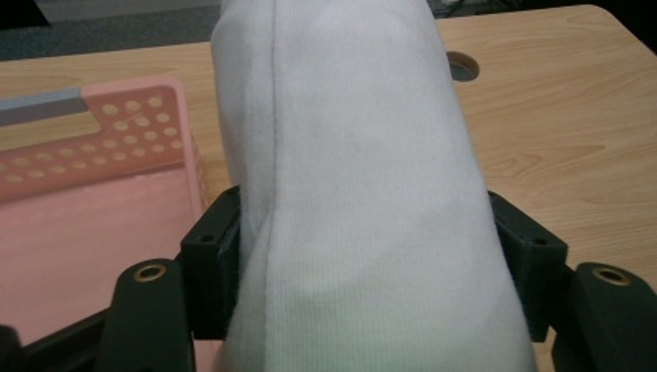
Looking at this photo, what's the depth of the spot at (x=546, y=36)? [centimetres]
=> 42.3
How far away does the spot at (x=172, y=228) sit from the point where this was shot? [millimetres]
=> 265
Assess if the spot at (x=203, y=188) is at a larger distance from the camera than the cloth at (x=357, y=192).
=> Yes.
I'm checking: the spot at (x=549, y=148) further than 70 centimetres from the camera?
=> No.
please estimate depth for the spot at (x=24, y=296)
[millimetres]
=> 236
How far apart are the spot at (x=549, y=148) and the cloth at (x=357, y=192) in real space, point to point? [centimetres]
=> 34.9
